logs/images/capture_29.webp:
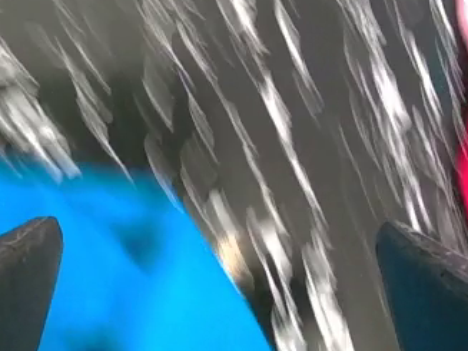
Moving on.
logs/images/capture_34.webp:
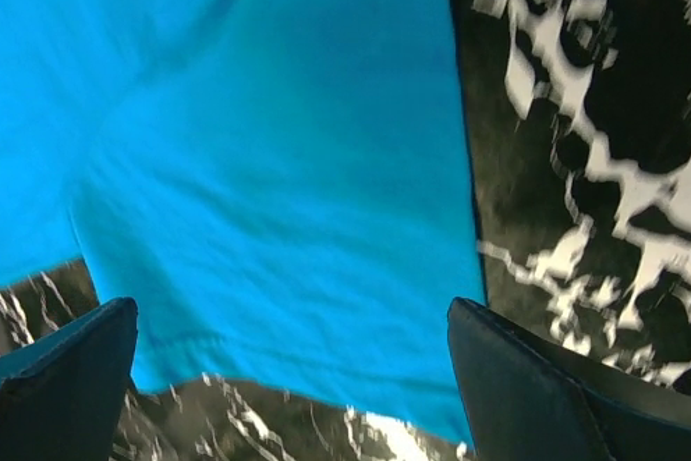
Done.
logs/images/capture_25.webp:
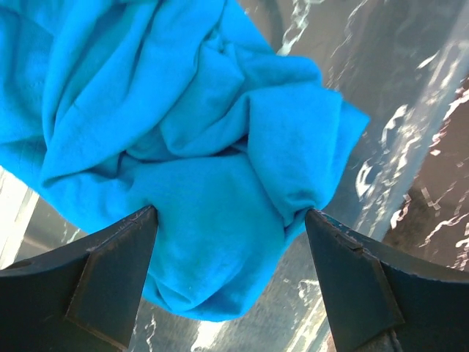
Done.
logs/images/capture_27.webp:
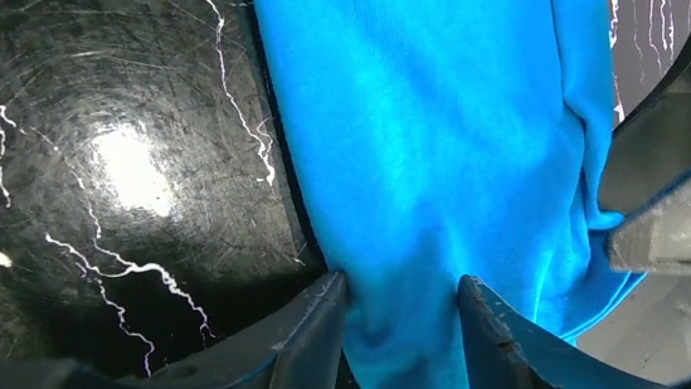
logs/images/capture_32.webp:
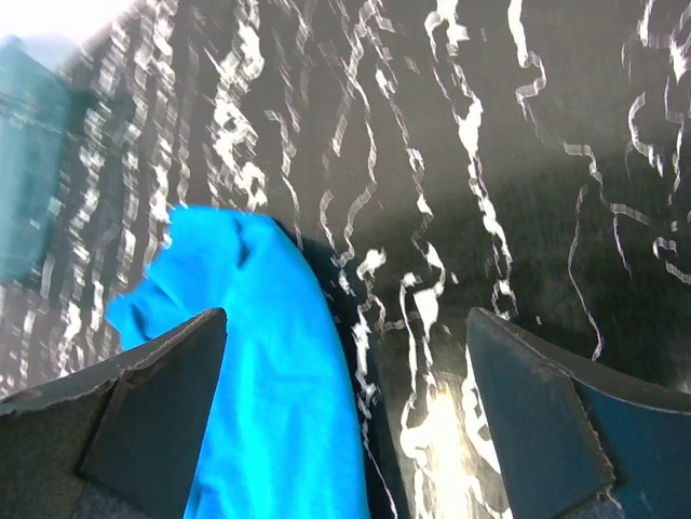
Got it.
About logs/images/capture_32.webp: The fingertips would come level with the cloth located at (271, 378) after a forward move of 3.1 cm.
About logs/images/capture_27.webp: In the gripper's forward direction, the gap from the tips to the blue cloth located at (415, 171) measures 3.0 cm.
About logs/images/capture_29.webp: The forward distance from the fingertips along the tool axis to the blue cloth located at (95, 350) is 4.2 cm.
